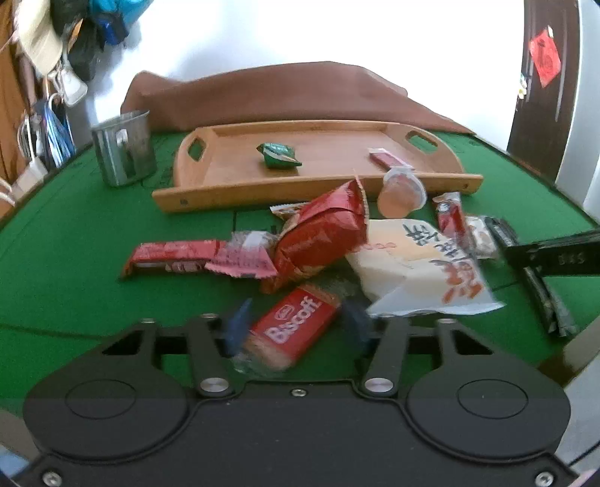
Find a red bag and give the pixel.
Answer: (323, 232)
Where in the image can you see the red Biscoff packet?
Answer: (293, 330)
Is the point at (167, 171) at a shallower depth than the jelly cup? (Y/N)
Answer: N
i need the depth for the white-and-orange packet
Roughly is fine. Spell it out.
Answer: seventeen centimetres
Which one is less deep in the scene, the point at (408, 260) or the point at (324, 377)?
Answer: the point at (324, 377)
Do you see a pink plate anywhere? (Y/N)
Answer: N
